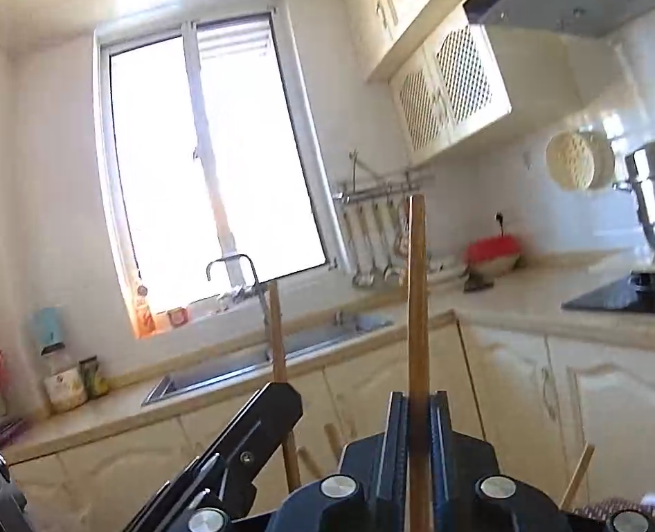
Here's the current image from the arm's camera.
Query: How much distance lies between point (622, 332) and point (172, 364), point to point?
(A) 149.9 centimetres
(B) 328.2 centimetres
(C) 68.5 centimetres
Result: A
Query: How far into the scene is point (609, 308), counting from the camera?
(A) 12.5 centimetres
(B) 22.5 centimetres
(C) 72.4 centimetres
(D) 40.4 centimetres
Result: C
Query: Checking: how far is point (484, 59) from point (578, 340)?
(A) 90.6 centimetres
(B) 60.3 centimetres
Result: A
Query: Would you say point (611, 367) sits under 46 centimetres away from the camera?
(A) Yes
(B) No
Result: B
Query: How far is point (367, 384) from me, looking through this camera?
(A) 116.1 centimetres
(B) 210.8 centimetres
Result: A
Query: Which has more distance from the camera: point (172, 364) or point (622, 332)?
(A) point (622, 332)
(B) point (172, 364)
Result: B
Query: Which sits closer to the camera, point (578, 340) or point (484, 59), in this frame?
(A) point (484, 59)
(B) point (578, 340)
Result: B
